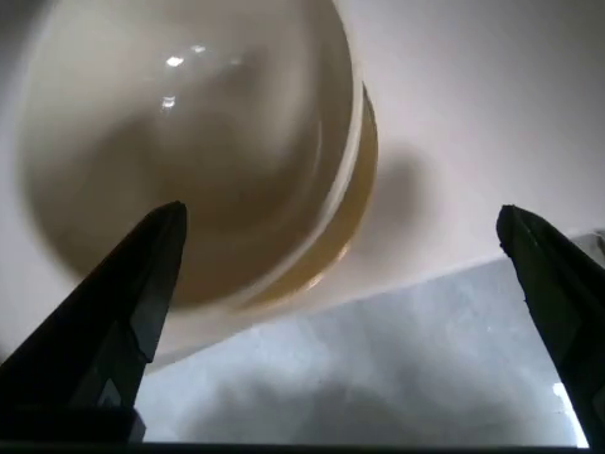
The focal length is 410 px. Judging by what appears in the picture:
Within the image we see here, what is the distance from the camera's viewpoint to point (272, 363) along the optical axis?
645 millimetres

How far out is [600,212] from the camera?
158 millimetres

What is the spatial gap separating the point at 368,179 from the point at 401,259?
0.129 ft

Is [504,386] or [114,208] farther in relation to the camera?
[504,386]

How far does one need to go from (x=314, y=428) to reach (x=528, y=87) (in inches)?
23.13

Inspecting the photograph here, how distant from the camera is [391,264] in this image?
7.36 inches

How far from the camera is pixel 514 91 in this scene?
0.169 m

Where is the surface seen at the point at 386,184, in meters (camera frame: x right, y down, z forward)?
(0.039, -0.019, 0.188)

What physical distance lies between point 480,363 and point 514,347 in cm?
5.0

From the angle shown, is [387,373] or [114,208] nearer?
[114,208]

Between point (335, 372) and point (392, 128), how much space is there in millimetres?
503

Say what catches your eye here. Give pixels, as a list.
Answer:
- bowl (190, 164)

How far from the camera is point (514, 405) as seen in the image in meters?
0.537

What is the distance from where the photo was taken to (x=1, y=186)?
0.253 m

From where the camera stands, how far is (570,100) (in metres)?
0.162

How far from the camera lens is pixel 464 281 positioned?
55.7cm

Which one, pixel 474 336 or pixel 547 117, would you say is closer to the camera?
pixel 547 117

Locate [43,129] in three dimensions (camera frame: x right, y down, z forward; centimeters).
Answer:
(-10.9, -4.1, 17.5)
